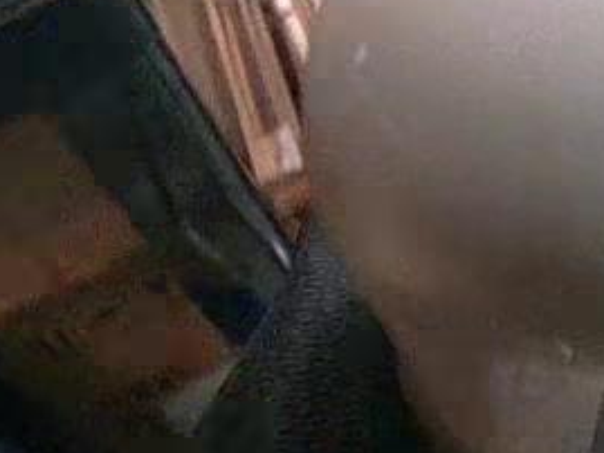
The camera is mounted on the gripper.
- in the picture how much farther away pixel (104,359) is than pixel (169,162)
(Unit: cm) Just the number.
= 30.3
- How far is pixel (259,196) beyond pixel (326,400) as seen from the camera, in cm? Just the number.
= 59.5
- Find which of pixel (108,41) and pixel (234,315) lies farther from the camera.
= pixel (234,315)
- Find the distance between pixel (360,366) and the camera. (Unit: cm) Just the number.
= 6.5
